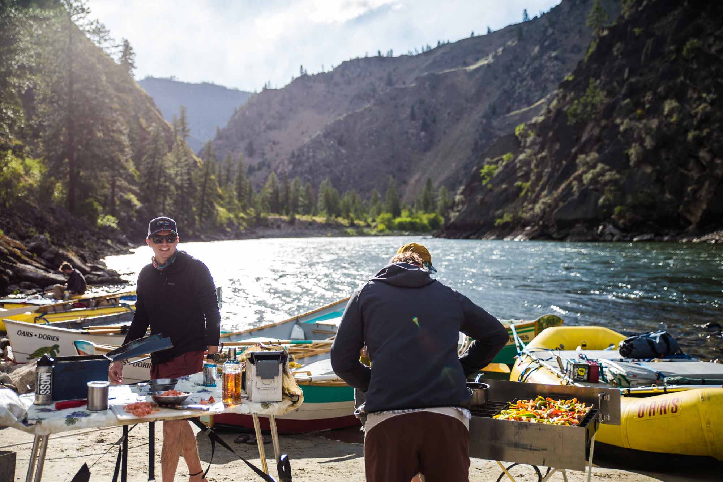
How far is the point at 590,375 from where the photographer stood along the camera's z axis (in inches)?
275

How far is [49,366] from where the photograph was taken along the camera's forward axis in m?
3.88

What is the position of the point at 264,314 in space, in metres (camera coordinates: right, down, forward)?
(-4.78, 3.61, 26.53)

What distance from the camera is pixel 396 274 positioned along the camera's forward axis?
329cm

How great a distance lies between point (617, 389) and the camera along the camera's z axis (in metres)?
4.52

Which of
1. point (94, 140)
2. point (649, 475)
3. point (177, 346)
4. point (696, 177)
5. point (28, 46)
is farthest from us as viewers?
point (696, 177)

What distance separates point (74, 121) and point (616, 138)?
69308 millimetres

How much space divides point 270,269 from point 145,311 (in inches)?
1663

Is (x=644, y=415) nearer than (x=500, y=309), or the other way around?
(x=644, y=415)

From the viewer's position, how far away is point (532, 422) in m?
3.93

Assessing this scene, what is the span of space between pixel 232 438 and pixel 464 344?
536 cm

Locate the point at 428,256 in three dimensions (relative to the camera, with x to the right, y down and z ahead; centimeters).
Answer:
(64, 14, 509)

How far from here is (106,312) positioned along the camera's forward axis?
16.3 meters

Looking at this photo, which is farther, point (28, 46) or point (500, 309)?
point (28, 46)

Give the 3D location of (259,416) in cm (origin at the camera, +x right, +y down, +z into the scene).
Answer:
(-171, 295, 904)

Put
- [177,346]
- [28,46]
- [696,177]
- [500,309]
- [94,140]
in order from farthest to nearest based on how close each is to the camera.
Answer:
[696,177] > [94,140] > [28,46] > [500,309] > [177,346]

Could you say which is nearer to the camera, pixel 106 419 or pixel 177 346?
pixel 106 419

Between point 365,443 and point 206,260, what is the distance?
53834mm

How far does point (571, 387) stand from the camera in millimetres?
4711

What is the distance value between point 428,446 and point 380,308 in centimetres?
84

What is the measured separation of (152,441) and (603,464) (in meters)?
6.57

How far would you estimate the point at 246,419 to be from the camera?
916 cm

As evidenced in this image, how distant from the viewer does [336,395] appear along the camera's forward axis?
31.7 ft
